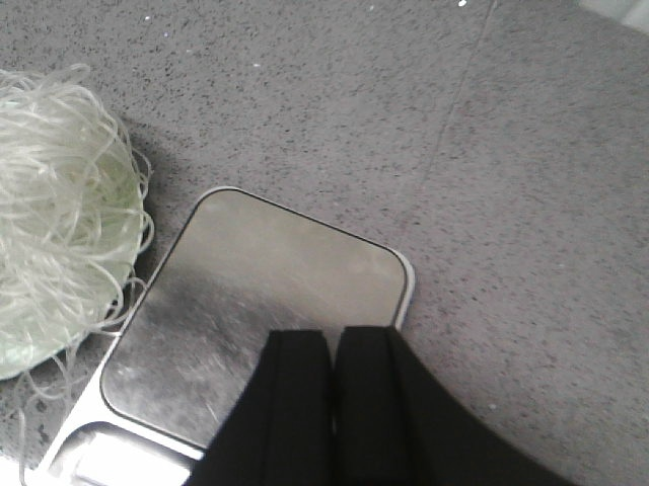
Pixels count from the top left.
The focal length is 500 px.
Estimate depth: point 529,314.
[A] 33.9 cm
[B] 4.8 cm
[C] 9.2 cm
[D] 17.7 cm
[A]
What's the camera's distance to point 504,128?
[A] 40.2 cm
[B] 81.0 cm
[A]
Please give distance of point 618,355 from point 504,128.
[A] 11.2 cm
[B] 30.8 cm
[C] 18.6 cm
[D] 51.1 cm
[C]
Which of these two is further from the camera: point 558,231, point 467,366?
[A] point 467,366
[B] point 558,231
[B]
